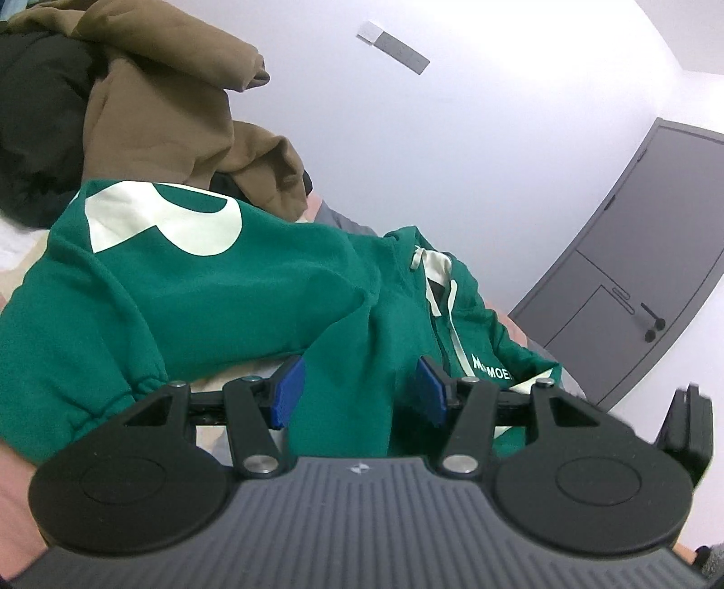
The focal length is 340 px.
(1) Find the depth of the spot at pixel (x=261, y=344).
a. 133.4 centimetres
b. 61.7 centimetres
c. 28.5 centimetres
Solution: c
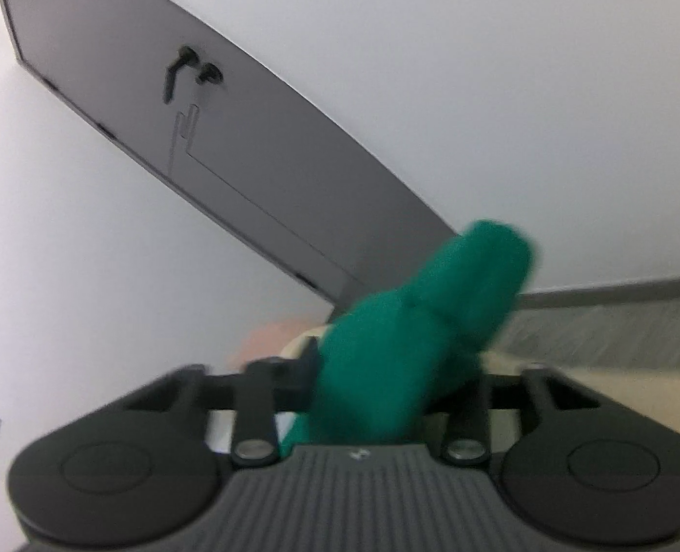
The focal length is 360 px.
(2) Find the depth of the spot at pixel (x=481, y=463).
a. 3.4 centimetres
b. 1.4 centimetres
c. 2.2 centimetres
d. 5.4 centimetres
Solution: d
